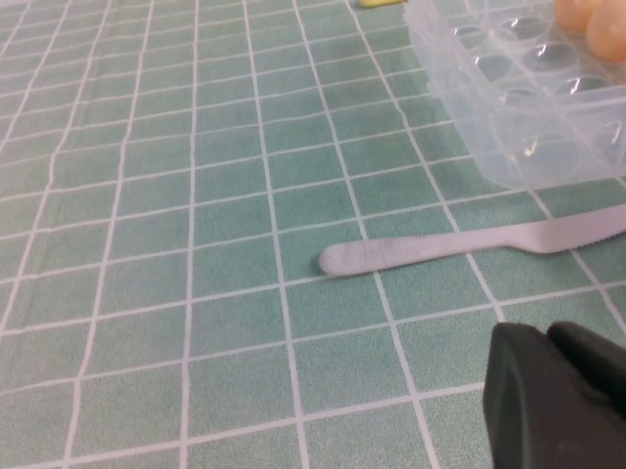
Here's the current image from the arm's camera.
How far from the camera would you say the pink knife at pixel <469, 249> is, in millimeters? Answer in a sentence.
The range from the camera to the pink knife at pixel <469, 249> is 307 mm.

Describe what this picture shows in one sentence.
A pink knife lies on a green cloth with a grid of pale lines, near a translucent plastic basket holding rounded orange items, with a dark part of the gripper at the lower right and a bit of something yellow at the top edge.

how far apart the spot at <375, 19> and the pink knife at pixel <469, 249>
Give it in millimeters. Answer in a sentence.
Measured in 3D, the distance from the spot at <375, 19> to the pink knife at pixel <469, 249> is 306 mm.

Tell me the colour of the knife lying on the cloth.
The knife is pale pink.

Check which of the spot at <192, 48> and the spot at <181, 138> is farther from the camera. Answer in a sentence.
As for the spot at <192, 48> and the spot at <181, 138>, the farther away is the spot at <192, 48>.

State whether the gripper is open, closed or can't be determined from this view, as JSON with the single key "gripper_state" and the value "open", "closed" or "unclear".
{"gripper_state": "unclear"}

In this image, which is closer: the spot at <433, 248> or the spot at <281, 436>? Answer in a sentence.
Comparing how far the spot at <433, 248> and the spot at <281, 436> are from the camera, the nearer is the spot at <281, 436>.

